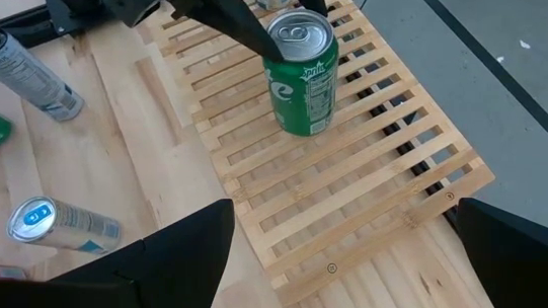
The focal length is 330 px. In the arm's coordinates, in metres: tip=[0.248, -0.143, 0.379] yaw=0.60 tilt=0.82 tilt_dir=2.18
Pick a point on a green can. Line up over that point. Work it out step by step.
Green can: at (300, 71)
Spot straight below the gripper: (333, 278)
Offset right in the image ≈ -0.026 m
Offset up in the image ≈ 0.144 m
Image right, in the arm's axes = (cos(yaw), sin(yaw)) = (cos(0.60), sin(0.60)) = (0.825, 0.565)
Image up, in the arm's axes = (-sin(yaw), cos(yaw)) = (-0.565, 0.825)
Move = offset right × image right + offset up × image up = -0.026 × (0.825, 0.565) + 0.144 × (-0.565, 0.825) = (-0.103, 0.104) m
Target = tip + move = (0.248, -0.143) + (-0.103, 0.104) = (0.145, -0.039) m
Distance to move = √((-0.103)² + 0.104²) = 0.146 m
Already lined up (within 0.02 m)? 0.146 ≥ 0.02, so no
